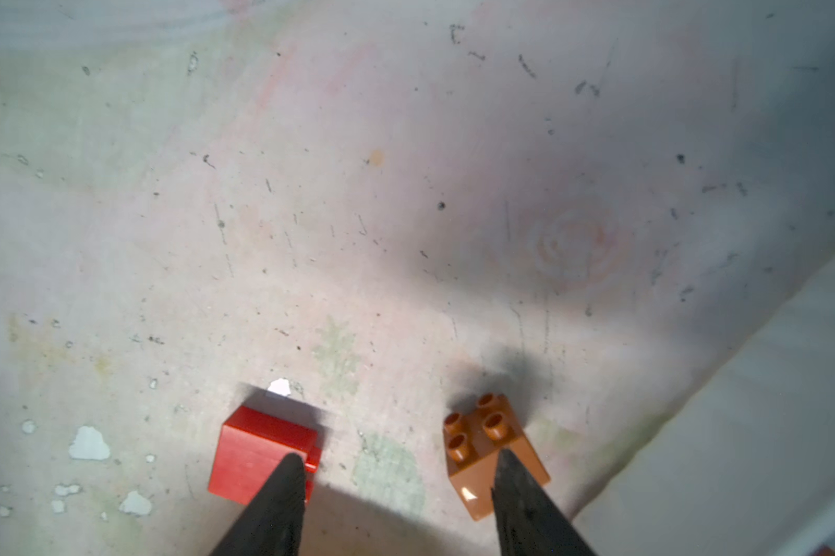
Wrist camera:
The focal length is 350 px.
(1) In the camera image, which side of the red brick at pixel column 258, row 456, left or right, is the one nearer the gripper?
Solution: Right
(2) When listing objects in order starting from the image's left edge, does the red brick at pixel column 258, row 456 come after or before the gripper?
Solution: Before
